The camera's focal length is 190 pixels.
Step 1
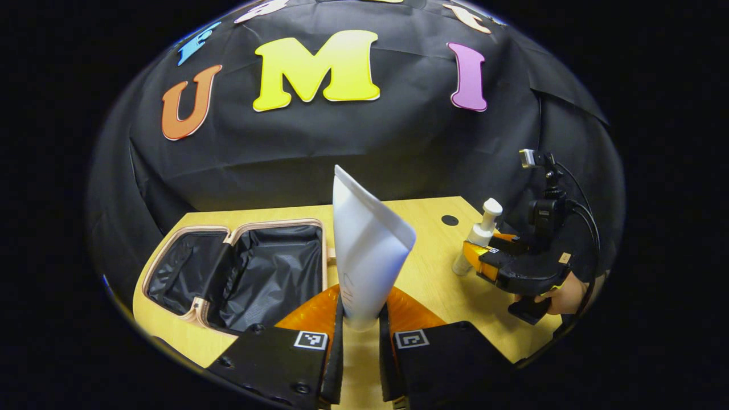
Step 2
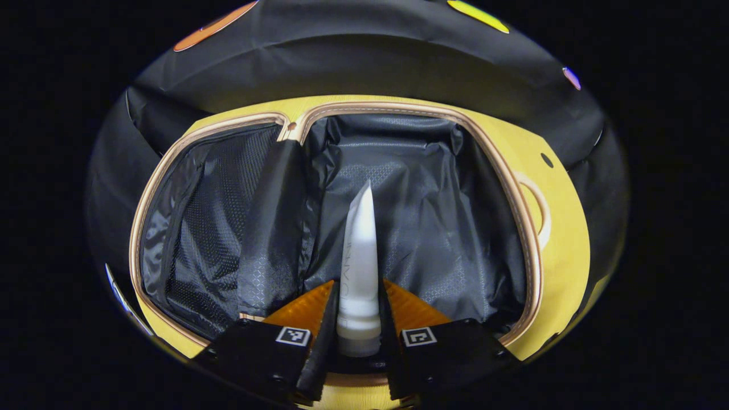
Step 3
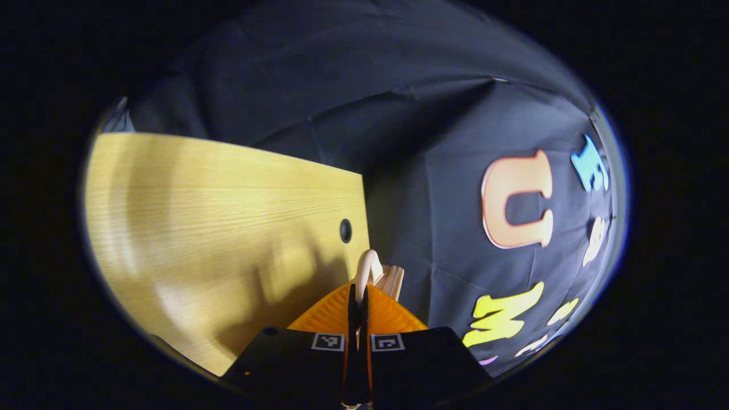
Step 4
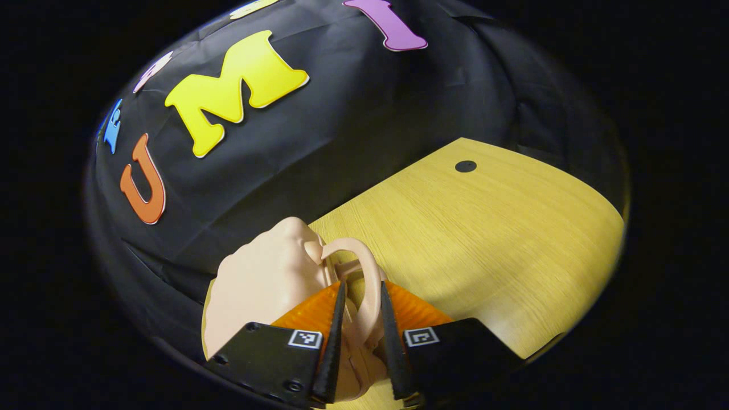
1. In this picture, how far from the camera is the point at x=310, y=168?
around 394 millimetres
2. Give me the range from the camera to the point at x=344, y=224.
around 400 millimetres
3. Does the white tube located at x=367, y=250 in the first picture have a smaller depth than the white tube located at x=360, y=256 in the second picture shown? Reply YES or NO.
YES
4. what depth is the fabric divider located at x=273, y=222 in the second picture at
around 107 millimetres
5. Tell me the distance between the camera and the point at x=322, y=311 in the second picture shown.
around 89 millimetres
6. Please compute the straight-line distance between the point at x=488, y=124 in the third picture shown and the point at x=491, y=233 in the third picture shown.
around 311 millimetres
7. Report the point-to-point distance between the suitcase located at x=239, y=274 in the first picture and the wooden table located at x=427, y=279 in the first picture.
around 379 millimetres
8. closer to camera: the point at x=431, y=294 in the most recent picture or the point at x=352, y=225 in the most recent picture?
the point at x=431, y=294 in the most recent picture
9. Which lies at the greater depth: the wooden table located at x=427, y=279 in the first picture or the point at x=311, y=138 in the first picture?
the point at x=311, y=138 in the first picture
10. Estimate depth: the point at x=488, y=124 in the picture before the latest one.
around 324 millimetres
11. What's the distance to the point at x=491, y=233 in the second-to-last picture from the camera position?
around 371 millimetres
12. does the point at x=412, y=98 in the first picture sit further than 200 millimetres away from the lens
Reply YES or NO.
YES
